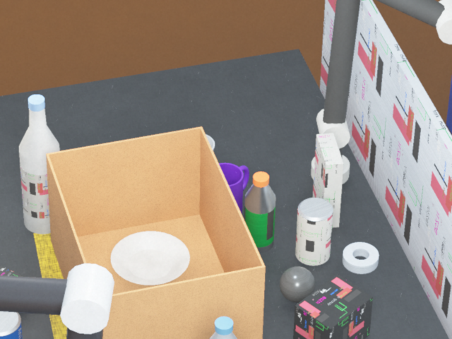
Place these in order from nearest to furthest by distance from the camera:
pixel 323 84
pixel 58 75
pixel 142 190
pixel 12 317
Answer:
pixel 12 317, pixel 142 190, pixel 323 84, pixel 58 75

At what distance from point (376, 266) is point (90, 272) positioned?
0.784 meters

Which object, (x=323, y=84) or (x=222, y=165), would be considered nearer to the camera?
(x=222, y=165)

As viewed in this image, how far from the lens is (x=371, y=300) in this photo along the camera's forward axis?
344.4cm

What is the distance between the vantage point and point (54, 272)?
3.620 m

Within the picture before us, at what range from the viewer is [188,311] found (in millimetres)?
3334

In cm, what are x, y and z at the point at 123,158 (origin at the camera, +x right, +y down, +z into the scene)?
(-19.3, -2.1, 359.9)

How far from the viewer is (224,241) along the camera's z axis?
11.739 ft

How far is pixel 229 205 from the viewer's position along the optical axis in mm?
3481

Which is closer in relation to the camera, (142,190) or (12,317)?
(12,317)

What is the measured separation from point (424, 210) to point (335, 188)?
0.186m

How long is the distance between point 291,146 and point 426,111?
1.336ft

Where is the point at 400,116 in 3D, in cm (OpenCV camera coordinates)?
(34.1, -10.3, 375.6)

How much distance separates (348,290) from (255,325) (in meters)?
0.185

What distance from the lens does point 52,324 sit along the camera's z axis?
11.527ft

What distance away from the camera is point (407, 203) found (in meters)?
3.803

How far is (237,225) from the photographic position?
3450 millimetres
